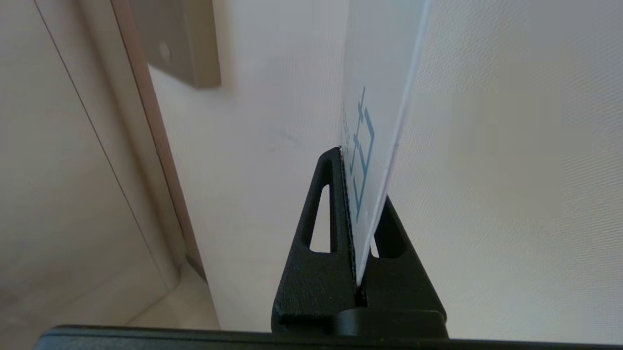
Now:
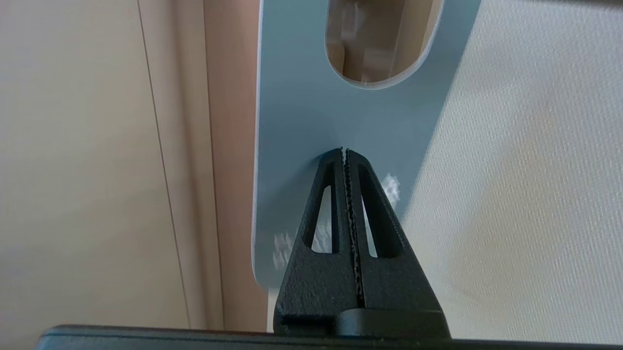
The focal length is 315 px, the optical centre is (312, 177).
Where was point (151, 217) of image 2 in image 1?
[69, 139]
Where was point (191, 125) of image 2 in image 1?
[93, 42]
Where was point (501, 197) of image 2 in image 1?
[255, 44]
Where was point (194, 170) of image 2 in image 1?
[109, 90]
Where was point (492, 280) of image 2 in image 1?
[276, 124]
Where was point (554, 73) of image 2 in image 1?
out of view
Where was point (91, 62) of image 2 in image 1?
out of view
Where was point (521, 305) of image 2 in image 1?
[295, 140]
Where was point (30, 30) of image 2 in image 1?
out of view
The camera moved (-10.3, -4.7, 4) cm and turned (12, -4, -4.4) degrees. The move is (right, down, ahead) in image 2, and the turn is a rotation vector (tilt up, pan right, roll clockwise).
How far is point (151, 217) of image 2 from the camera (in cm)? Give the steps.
In image 1: (69, 139)
Lens distortion: small
With the camera's turn undone = (69, 139) rotated by (-12, 4, 4.4) degrees = (105, 189)
Parallax in x = 105 - 151 = -46 px
Pixels from centre = 105 - 312 = -207 px
Depth = (focal length * move right - pixels from centre * move ahead) / parallax = (315 * (-10.3) - (-207) * 4) / (-46) = (-3244.5 - (-828)) / (-46) = -2416.5 / (-46) = 52.5 cm
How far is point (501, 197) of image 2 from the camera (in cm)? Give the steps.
In image 1: (255, 44)
Lens distortion: small
With the camera's turn undone = (255, 44) rotated by (-12, 4, 4.4) degrees = (288, 114)
Parallax in x = 288 - 501 = -213 px
Pixels from centre = 288 - 312 = -24 px
Depth = (focal length * move right - pixels from centre * move ahead) / parallax = (315 * (-10.3) - (-24) * 4) / (-213) = (-3244.5 - (-96)) / (-213) = -3148.5 / (-213) = 14.8 cm
